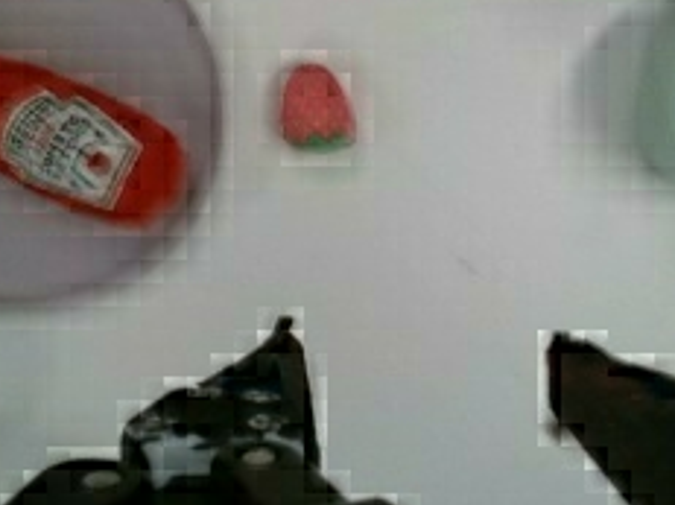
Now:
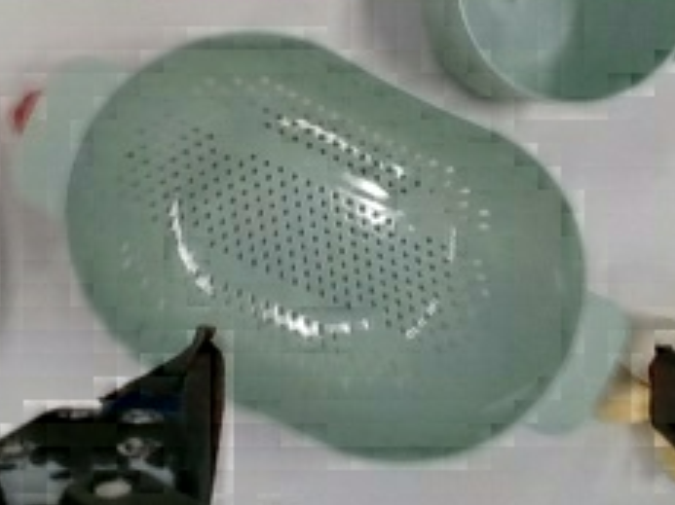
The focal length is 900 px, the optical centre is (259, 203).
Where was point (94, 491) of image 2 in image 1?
on the gripper
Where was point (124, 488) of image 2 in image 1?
on the gripper
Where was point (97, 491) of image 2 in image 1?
on the gripper
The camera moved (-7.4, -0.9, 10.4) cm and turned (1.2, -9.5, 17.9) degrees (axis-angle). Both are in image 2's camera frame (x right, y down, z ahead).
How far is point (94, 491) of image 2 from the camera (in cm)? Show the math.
Same point in image 1: it moves with the camera, so can't triangulate
Depth ≈ 10.1 cm
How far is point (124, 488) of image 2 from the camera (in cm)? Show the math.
Same point in image 1: it moves with the camera, so can't triangulate
Depth ≈ 10.1 cm
